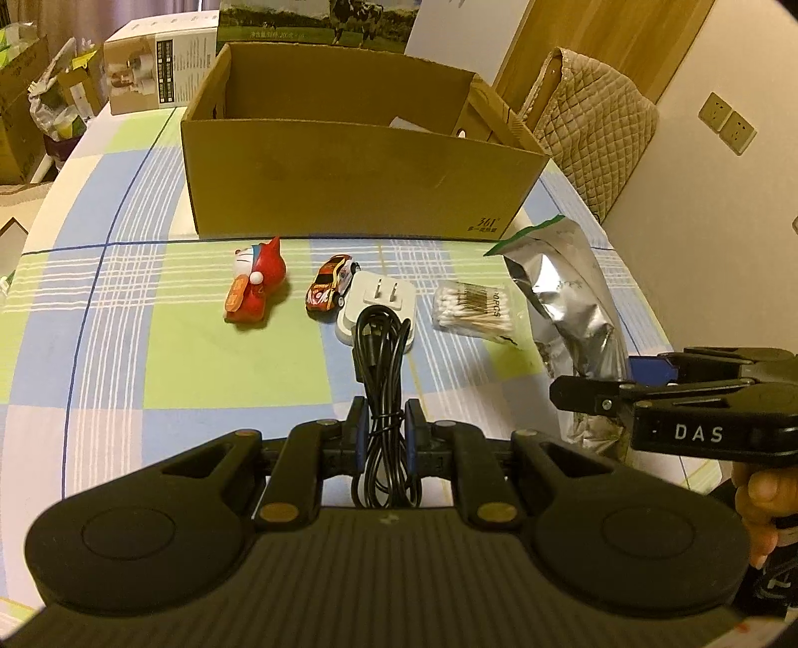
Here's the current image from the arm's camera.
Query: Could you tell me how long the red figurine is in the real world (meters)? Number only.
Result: 0.064
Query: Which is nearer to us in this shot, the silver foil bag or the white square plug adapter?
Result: silver foil bag
